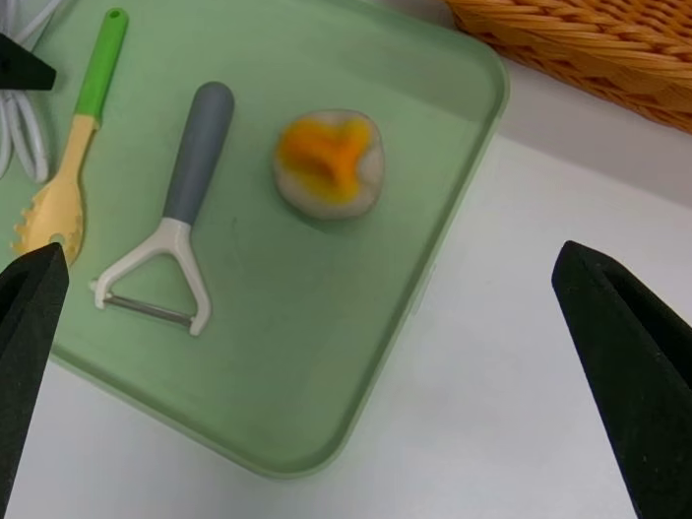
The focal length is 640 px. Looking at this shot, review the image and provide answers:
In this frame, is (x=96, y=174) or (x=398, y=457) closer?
(x=398, y=457)

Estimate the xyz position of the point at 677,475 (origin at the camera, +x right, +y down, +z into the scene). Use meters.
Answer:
(0.043, 0.028, 0.088)

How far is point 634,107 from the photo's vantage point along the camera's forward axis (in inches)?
14.85

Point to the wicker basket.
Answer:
(651, 22)

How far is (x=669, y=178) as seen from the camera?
373 mm

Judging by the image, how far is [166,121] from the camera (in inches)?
14.85

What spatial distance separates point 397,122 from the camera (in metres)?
0.38

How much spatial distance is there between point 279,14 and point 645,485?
36.4cm

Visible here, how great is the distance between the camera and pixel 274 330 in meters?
0.34

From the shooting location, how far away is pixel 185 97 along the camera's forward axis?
38.2cm

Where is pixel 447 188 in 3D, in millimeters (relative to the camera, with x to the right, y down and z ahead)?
(54, -39, 368)

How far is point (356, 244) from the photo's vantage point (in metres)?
0.36

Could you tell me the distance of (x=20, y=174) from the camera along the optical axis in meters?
0.37

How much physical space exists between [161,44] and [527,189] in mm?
234

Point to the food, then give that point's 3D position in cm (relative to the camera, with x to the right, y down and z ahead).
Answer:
(328,161), at (-1.0, -4.9, 32.5)

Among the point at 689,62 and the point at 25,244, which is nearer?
the point at 689,62

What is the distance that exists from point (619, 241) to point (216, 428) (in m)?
0.24

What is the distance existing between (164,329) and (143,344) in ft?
0.05

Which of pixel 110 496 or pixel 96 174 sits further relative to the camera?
pixel 96 174
